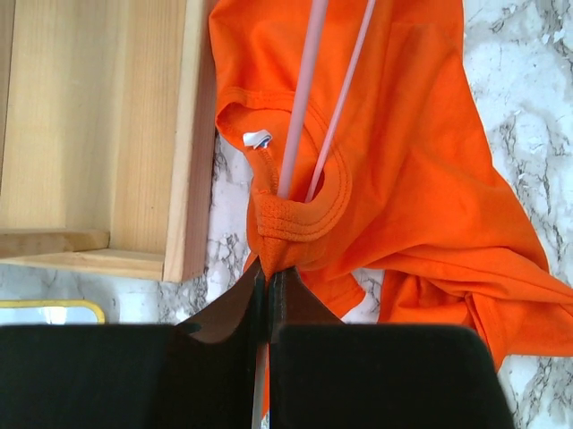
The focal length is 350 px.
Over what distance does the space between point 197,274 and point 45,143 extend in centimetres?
20.9

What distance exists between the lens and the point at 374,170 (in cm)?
24.1

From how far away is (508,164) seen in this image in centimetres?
30.1

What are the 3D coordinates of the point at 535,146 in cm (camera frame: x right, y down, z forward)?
(21.1, -6.3, 29.8)

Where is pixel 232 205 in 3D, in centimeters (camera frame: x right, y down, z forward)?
(-5.4, -1.3, 33.0)

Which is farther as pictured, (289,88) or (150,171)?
(150,171)

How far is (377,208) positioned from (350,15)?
158 mm

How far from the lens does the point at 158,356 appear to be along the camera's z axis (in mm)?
32

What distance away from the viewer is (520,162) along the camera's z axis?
30.0 centimetres

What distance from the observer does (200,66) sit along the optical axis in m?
0.285

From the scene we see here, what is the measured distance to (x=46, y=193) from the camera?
348mm

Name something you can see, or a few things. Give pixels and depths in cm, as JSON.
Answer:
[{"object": "t-shirt", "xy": [421, 161], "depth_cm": 26.0}]

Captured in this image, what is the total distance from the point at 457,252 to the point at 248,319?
22.2 centimetres

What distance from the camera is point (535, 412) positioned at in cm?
29.6

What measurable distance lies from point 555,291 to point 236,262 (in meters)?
0.251

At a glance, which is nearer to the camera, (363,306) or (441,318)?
(441,318)

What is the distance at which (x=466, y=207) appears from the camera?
0.253 m

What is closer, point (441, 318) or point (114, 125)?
point (441, 318)
